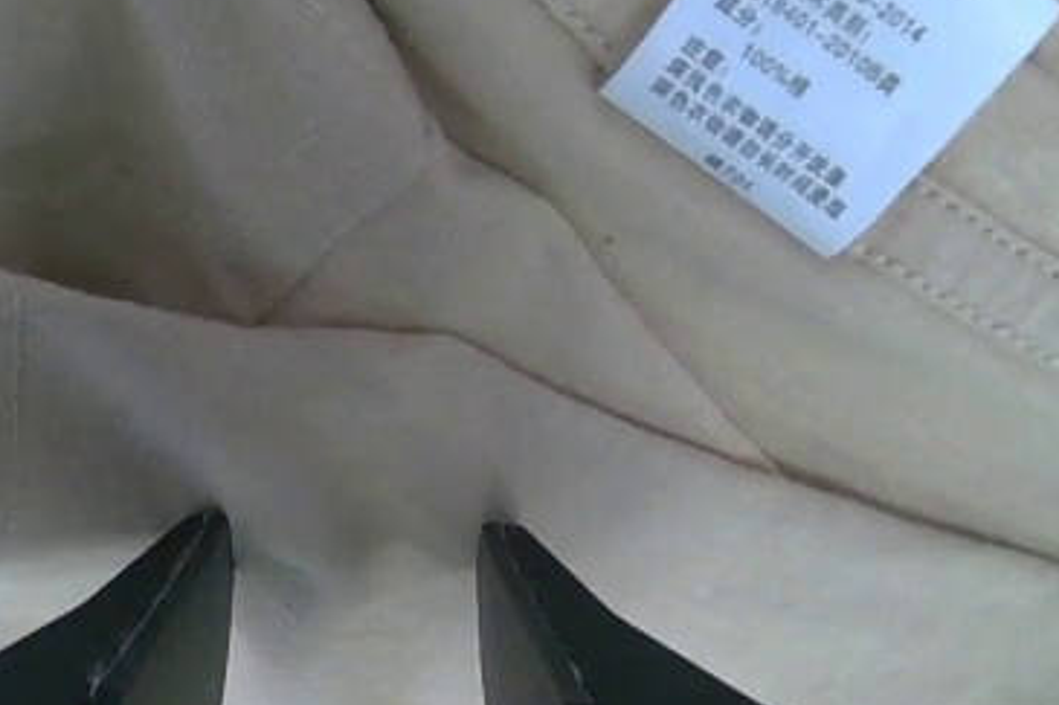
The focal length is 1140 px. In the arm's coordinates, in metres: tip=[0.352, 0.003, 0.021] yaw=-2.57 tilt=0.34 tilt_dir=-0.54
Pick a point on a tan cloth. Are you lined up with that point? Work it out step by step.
Tan cloth: at (149, 158)
Spot straight below the gripper: (349, 550)
Error right in the image ~ -0.021 m
Error up in the image ~ 0.053 m
Image right, in the arm's axes = (cos(yaw), sin(yaw)) = (cos(-2.57), sin(-2.57)) = (-0.841, -0.541)
Image up, in the arm's axes = (-sin(yaw), cos(yaw)) = (0.541, -0.841)
Move = error right * image right + error up * image up = -0.021 * (-0.841, -0.541) + 0.053 * (0.541, -0.841) = (0.046, -0.033) m
Goal = tip + move = (0.352, 0.003) + (0.046, -0.033) = (0.398, -0.030) m
Distance to move = sqrt(0.046**2 + (-0.033)**2) = 0.057 m
Lined up (within 0.02 m)? 0.057 >= 0.02, so no
